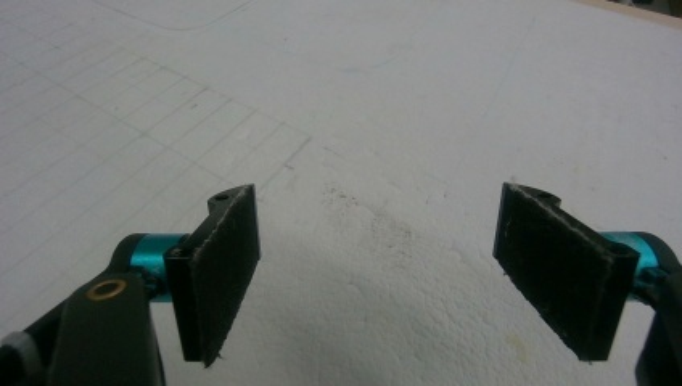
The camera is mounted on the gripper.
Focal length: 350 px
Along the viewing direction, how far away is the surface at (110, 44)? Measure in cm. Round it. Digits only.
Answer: 24
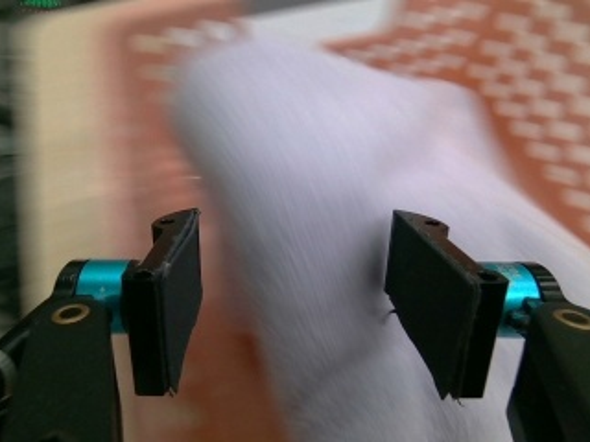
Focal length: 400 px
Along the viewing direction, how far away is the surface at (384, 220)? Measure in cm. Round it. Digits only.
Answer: 14
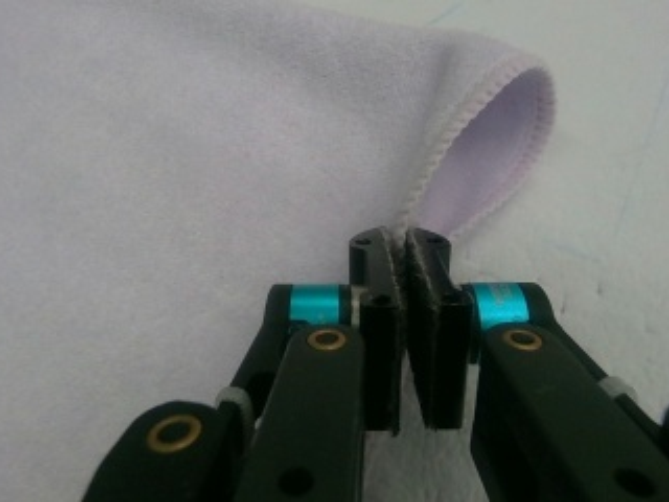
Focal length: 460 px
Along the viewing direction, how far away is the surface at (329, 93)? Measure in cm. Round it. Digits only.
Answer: 13
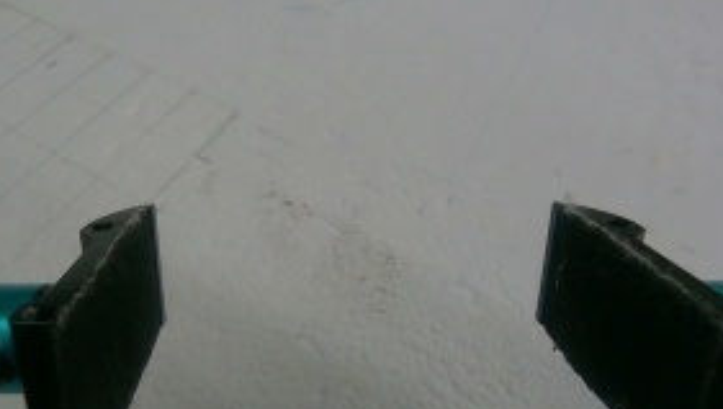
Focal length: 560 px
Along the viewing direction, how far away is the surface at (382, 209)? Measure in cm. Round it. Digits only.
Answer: 17
